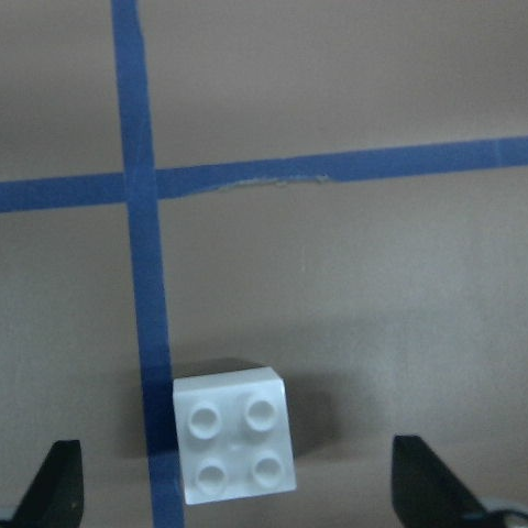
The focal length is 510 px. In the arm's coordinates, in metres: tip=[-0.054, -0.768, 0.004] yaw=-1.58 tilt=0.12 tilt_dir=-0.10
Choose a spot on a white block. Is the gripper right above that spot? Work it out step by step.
White block: pixel (231, 418)
Spot straight below the gripper: (233, 448)
Offset right in the picture ≈ -0.001 m
Offset up in the picture ≈ 0.013 m
Picture right, in the arm's axes = (cos(yaw), sin(yaw)) = (cos(-1.58), sin(-1.58)) = (-0.009, -1.000)
Picture up, in the arm's axes = (-sin(yaw), cos(yaw)) = (1.000, -0.009)
Move = offset right × picture right + offset up × picture up = -0.001 × (-0.009, -1.000) + 0.013 × (1.000, -0.009) = (0.013, 0.001) m
New position = tip + move = (-0.054, -0.768) + (0.013, 0.001) = (-0.041, -0.767) m
Length of the move = √(0.013² + 0.001²) = 0.013 m
Lined up (within 0.02 m)? 0.013 < 0.02, so yes
